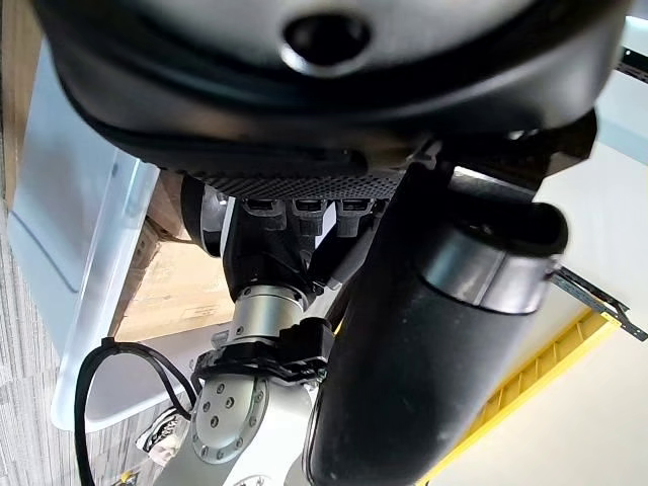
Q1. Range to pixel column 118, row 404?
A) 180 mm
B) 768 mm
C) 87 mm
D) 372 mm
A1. D

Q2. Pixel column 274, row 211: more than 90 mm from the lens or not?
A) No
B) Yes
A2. B

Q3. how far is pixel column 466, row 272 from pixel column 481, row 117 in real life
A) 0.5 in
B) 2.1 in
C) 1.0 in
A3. C

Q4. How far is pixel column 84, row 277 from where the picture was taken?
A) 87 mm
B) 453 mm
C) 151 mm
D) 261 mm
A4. D

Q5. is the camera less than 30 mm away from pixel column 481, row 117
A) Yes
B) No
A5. B

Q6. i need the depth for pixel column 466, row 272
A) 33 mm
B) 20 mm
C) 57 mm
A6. C

